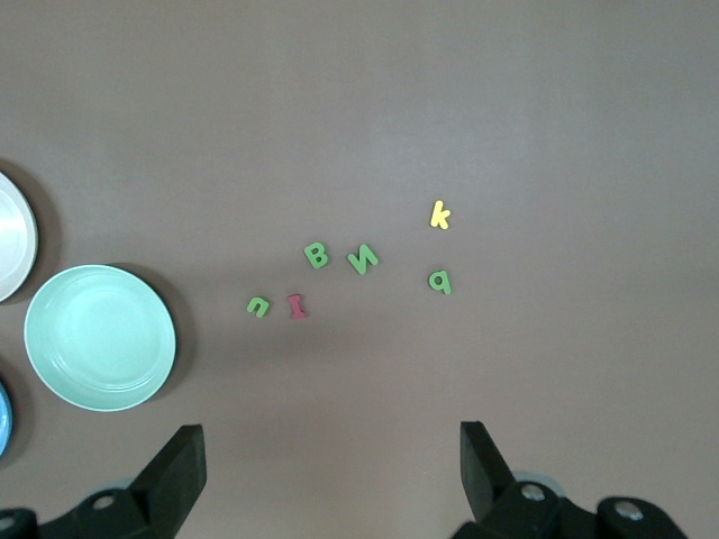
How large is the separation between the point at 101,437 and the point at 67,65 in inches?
19.66

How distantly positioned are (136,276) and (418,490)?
0.48 meters

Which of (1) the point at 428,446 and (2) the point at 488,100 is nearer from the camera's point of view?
(2) the point at 488,100

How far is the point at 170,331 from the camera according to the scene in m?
0.57

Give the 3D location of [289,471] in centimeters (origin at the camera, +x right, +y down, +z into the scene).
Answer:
(-10.3, 28.4, 61.6)

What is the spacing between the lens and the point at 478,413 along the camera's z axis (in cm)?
59.9

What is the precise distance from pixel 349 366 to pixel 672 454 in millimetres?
469

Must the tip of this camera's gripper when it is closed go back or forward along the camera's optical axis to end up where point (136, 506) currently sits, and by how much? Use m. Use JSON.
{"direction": "back", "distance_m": 0.060}

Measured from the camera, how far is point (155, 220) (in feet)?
1.86

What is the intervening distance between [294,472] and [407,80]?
1.806 feet

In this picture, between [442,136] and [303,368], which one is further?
[303,368]

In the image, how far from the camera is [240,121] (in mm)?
547

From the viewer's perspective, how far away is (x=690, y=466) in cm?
60.7

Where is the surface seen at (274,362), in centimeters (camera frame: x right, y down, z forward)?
(-11.9, 12.4, 59.3)

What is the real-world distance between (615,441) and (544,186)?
1.216ft

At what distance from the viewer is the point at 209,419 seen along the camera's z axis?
0.61 metres

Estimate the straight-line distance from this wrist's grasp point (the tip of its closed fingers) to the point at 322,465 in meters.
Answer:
0.50

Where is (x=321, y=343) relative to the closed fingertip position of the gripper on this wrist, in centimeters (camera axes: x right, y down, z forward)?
(-4.3, 3.7, 42.4)

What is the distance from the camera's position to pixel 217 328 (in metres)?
0.59

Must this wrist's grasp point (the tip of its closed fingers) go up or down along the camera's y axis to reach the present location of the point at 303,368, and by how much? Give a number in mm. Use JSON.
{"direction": "down", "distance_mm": 73}

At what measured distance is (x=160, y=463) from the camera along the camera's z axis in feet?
0.40

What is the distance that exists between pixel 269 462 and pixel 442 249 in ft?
1.26

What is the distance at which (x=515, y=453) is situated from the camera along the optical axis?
1.991ft

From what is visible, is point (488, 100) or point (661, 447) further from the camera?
point (661, 447)

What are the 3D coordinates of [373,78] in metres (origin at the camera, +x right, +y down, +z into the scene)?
(0.015, -0.240, 0.538)
